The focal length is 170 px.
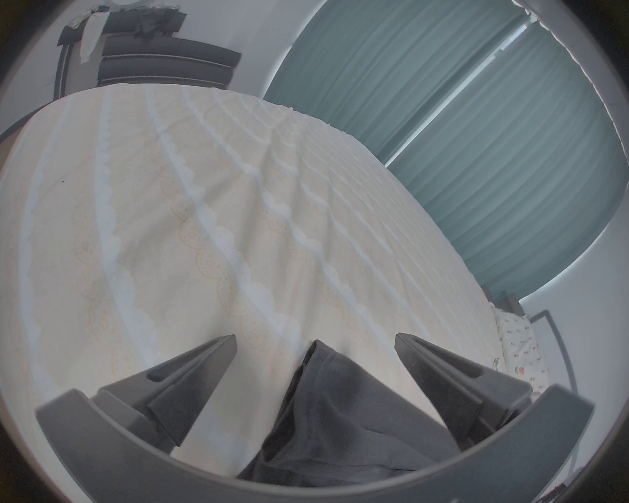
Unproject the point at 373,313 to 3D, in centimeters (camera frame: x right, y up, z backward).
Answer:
(6.4, -6.7, -17.5)

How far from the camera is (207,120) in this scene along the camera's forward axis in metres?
0.205

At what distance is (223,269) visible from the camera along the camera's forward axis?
0.369 feet

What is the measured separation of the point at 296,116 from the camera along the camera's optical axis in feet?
1.640

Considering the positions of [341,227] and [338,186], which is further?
[338,186]

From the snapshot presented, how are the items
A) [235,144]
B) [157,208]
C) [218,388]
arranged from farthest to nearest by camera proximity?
[235,144] > [157,208] > [218,388]

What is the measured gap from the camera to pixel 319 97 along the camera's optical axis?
129.0cm

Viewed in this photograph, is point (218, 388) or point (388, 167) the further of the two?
point (388, 167)

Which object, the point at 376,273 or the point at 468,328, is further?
the point at 468,328

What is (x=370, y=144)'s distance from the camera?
128.7 centimetres

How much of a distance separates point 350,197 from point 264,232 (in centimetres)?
21.8

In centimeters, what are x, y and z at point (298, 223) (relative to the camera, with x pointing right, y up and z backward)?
(-1.7, 3.0, -18.4)

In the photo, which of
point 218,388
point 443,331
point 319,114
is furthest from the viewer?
point 319,114

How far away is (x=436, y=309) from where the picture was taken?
0.915 ft

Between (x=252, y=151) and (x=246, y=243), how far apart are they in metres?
0.160

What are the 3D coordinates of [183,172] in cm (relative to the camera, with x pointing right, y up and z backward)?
(-12.7, 7.7, -13.4)

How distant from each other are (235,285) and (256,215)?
0.072 meters

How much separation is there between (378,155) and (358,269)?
4.755 feet

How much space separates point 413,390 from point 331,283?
15.5 centimetres

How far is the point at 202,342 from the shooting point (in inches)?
3.20

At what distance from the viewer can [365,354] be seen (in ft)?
0.459

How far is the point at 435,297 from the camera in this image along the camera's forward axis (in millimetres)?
310

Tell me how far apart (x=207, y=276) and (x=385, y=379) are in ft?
0.580
